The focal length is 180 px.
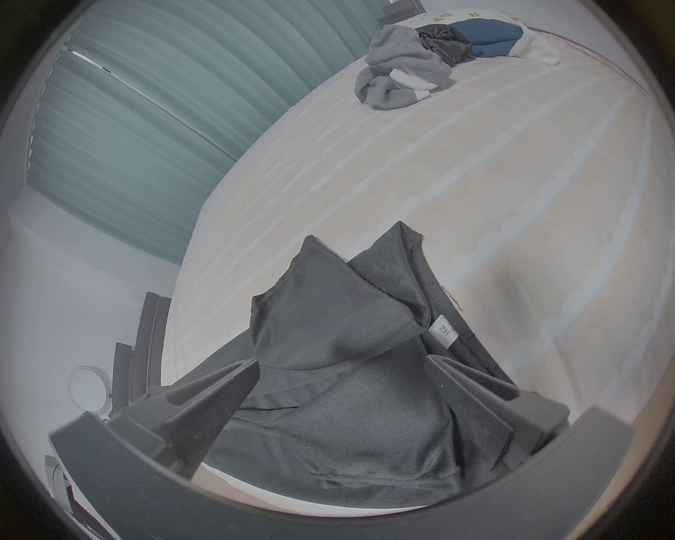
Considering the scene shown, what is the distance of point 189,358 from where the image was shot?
1.163 feet

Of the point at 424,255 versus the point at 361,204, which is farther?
the point at 361,204

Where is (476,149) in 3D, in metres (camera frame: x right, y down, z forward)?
(0.151, -0.131, 0.144)

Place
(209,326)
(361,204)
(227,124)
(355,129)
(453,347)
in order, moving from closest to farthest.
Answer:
(453,347) → (361,204) → (355,129) → (209,326) → (227,124)

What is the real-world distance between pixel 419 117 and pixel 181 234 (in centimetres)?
235.1

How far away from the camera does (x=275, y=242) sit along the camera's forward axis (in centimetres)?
28.4

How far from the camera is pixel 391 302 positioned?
0.14 meters

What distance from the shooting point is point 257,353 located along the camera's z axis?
20.1 cm

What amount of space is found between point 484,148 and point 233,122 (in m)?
1.59

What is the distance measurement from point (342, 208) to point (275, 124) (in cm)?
105.1

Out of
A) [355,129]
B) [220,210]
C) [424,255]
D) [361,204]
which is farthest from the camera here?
[220,210]

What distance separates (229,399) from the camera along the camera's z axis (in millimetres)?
60

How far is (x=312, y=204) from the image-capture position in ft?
0.87

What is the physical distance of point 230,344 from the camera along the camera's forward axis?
0.25 metres

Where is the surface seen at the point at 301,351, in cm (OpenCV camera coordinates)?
(-3.4, 7.8, 16.5)

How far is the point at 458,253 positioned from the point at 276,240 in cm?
24.9

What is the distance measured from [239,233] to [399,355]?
411 millimetres

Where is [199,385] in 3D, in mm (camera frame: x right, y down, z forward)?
(-53, 45, 53)

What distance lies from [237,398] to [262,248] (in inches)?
10.55

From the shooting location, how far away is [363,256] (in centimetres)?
16.6

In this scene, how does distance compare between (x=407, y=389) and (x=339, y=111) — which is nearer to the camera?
(x=407, y=389)

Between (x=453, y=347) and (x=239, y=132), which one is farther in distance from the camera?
(x=239, y=132)

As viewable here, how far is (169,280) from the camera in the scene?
1739mm
